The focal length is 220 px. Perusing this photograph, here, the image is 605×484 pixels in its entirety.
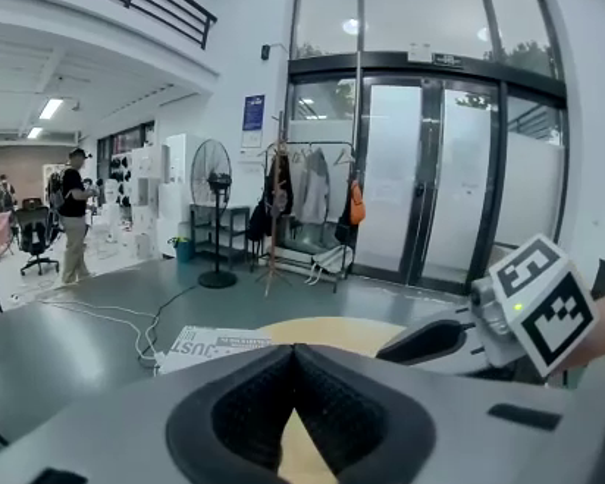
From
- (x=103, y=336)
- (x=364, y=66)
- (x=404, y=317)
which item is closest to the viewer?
(x=103, y=336)

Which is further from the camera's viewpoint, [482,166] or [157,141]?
[157,141]

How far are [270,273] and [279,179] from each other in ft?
3.128

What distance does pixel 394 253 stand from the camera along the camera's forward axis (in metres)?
2.557

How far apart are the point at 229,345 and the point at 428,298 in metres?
2.477

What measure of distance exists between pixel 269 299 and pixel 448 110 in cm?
280.5

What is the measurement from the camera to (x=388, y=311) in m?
1.959

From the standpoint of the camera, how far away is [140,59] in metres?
1.560

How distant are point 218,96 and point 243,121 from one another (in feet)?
2.074

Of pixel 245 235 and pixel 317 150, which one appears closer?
pixel 317 150

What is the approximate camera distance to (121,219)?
13.061 feet

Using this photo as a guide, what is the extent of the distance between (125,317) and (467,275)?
3.474m

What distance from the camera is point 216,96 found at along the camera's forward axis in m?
2.635

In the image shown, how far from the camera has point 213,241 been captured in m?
3.021

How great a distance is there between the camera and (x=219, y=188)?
200.8cm

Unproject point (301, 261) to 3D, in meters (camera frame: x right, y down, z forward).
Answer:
(-0.008, 0.241, 2.674)

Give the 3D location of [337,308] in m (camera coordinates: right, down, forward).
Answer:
(0.317, 0.609, 1.961)

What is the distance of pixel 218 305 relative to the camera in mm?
1801

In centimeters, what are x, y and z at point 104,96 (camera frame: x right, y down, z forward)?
(-332.0, -249.6, 251.7)

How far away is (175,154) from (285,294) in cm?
237.8

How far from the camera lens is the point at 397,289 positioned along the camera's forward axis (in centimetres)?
242.5

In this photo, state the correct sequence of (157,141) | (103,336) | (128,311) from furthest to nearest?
(157,141) > (128,311) > (103,336)
